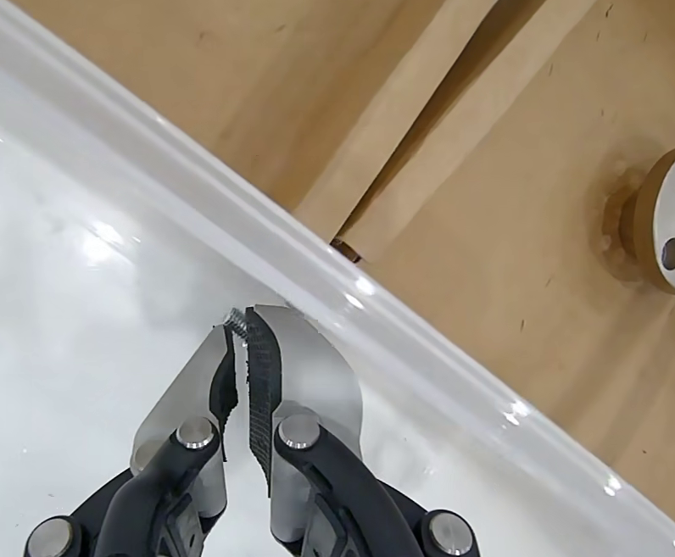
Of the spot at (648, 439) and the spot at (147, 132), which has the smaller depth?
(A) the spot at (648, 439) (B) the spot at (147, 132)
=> (B) the spot at (147, 132)
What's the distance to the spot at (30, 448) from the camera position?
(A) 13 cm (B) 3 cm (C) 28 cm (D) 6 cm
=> (A) 13 cm
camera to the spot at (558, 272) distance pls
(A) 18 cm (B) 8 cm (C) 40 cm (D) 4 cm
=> (A) 18 cm
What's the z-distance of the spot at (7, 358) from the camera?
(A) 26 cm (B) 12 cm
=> (B) 12 cm
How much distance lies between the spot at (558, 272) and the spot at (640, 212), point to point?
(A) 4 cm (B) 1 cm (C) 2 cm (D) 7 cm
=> (A) 4 cm
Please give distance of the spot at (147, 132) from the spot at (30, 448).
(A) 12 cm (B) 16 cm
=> (A) 12 cm
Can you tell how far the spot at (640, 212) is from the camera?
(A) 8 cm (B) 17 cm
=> (B) 17 cm
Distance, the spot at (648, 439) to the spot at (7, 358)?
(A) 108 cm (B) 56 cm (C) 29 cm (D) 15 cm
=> (C) 29 cm
